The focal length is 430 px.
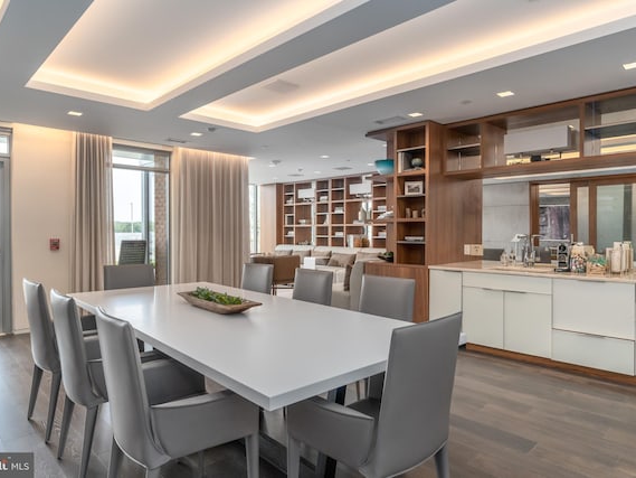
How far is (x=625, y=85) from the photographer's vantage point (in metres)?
3.63

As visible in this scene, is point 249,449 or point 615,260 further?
point 615,260

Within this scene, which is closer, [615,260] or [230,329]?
[230,329]

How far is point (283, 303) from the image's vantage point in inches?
119

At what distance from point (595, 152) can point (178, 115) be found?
4.10 meters

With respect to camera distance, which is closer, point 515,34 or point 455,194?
point 515,34

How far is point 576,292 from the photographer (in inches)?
152

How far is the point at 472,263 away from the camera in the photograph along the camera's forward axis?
16.7 ft

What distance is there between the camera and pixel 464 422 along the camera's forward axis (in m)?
2.83

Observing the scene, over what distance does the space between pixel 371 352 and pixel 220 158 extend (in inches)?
227

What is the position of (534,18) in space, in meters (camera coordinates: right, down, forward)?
(1.47, -1.49, 2.95)

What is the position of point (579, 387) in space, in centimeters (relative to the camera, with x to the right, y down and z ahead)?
(210, 120, 351)

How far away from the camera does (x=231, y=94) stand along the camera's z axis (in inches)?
167

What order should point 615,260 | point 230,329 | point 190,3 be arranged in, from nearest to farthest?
point 230,329 < point 190,3 < point 615,260

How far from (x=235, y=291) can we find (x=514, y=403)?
230 centimetres

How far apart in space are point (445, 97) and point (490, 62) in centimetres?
75

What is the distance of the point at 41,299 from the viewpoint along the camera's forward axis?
97.2 inches

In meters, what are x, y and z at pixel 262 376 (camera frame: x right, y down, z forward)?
(-0.19, 0.48, 1.50)

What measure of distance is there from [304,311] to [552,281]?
257 centimetres

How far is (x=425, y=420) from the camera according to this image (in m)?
1.58

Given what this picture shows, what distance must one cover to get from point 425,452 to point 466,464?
92 cm

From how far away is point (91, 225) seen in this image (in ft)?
18.5

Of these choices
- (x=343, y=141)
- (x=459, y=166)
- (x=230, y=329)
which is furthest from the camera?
(x=343, y=141)
